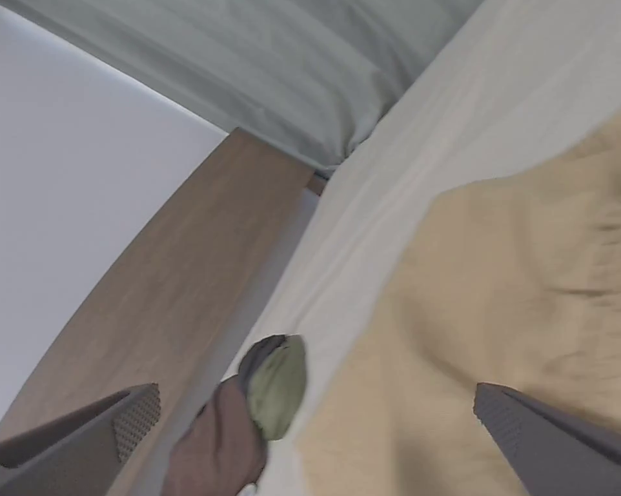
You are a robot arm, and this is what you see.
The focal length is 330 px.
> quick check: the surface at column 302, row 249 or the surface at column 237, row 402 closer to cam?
The surface at column 237, row 402
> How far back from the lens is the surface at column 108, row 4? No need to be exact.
Approx. 105 cm
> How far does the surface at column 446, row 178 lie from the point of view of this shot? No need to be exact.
Approx. 36 cm
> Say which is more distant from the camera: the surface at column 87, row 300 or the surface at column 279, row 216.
The surface at column 279, row 216
